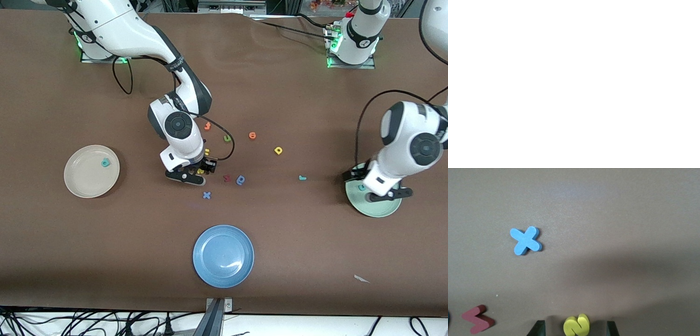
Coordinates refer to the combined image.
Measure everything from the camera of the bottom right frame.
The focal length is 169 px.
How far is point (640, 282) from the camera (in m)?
0.158
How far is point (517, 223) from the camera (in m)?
0.160
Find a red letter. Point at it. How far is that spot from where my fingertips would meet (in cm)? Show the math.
Where the fingertips would meet: pixel (577, 329), depth ≈ 16.4 cm
Red letter: pixel (477, 319), depth ≈ 16.4 cm
Ahead = object depth − fingertip depth = 16.4 − 16.4 = 0.0 cm
Right of the fingertips ≈ -9.8 cm
Down from the fingertips ≈ -0.9 cm
Straight-line distance = √(ahead² + right² + down²) = √(0.0² + (-9.8)² + (-0.9)²) = 9.8 cm
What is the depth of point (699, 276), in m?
0.154
